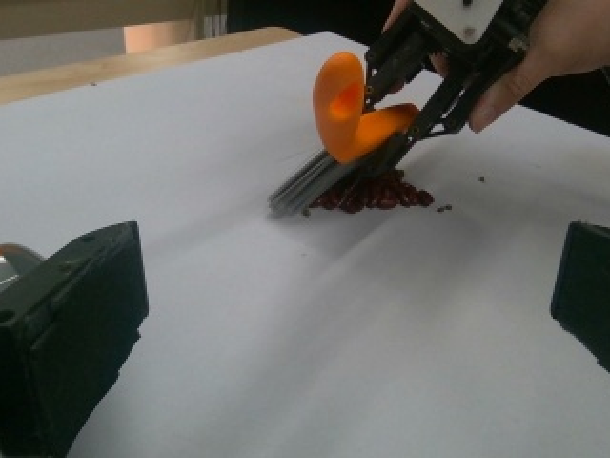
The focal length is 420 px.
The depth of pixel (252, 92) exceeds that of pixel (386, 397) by 24.4 cm.
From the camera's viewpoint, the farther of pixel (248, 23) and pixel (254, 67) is pixel (248, 23).
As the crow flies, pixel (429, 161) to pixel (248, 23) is 127.1 cm.
